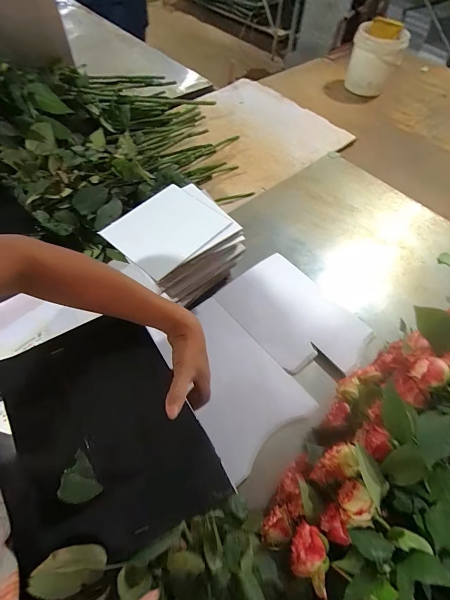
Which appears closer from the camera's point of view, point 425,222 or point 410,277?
point 410,277

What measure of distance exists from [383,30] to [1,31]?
1.16 meters

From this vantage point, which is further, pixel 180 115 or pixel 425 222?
pixel 180 115

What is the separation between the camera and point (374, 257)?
2.341 feet

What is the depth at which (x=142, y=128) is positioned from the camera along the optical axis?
93.1cm

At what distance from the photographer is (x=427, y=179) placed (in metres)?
0.95

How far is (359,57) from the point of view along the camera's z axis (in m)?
1.10

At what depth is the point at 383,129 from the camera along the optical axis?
1012 mm

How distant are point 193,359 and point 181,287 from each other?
0.22 m

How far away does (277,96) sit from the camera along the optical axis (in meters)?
1.13

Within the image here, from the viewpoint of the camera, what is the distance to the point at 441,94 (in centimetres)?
118.2

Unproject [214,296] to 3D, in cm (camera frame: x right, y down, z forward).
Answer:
(-2.1, -0.7, 63.0)

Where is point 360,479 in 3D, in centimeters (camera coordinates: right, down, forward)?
(14.9, 19.8, 34.5)

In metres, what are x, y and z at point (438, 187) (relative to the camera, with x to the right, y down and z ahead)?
(0.642, -0.338, 0.939)

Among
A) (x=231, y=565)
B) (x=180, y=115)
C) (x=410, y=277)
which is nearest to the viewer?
(x=231, y=565)

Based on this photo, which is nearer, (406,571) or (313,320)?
(406,571)

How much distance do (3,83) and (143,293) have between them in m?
0.63

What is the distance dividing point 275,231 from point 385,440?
0.51m

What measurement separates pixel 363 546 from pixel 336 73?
147.4 cm

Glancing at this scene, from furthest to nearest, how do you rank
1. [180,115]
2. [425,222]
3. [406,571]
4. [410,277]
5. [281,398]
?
1. [180,115]
2. [425,222]
3. [410,277]
4. [281,398]
5. [406,571]

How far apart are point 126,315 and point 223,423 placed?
25.6 centimetres

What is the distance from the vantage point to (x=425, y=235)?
74.8 centimetres

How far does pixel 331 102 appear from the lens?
1.21 meters
